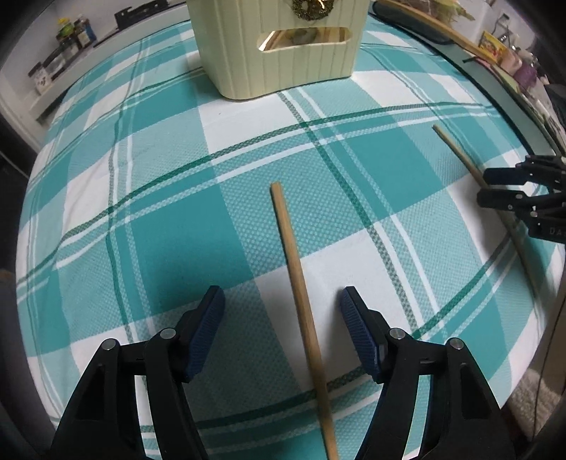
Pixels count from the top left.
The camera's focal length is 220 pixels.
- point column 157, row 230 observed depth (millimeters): 134
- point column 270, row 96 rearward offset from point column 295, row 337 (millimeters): 65
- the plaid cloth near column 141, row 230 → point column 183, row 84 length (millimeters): 183
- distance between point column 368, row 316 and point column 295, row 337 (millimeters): 46
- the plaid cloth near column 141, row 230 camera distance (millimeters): 134
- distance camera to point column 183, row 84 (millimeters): 193
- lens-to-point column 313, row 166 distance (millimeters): 149
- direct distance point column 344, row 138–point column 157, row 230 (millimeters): 158
